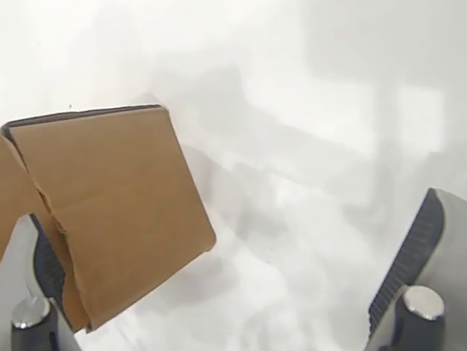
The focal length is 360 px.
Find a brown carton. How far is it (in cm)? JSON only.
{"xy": [113, 205], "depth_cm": 14.7}
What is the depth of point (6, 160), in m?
0.124
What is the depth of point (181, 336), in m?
0.235
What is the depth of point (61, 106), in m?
0.236
